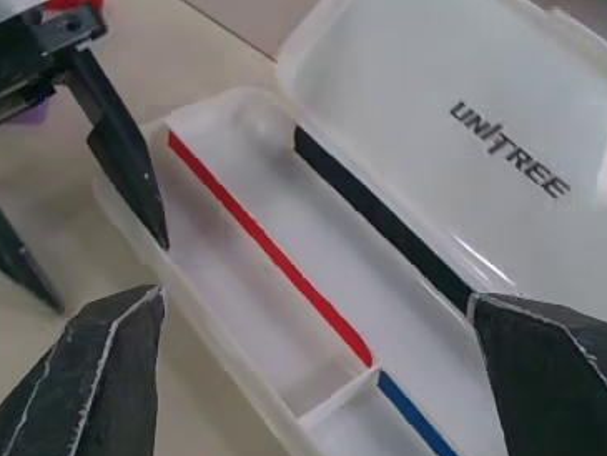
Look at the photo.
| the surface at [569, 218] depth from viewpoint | 22.6 cm. |
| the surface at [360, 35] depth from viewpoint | 26.1 cm. |
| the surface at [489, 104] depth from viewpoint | 23.8 cm. |
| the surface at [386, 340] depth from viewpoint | 23.1 cm. |
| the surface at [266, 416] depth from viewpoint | 20.6 cm. |
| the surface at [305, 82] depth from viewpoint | 27.2 cm. |
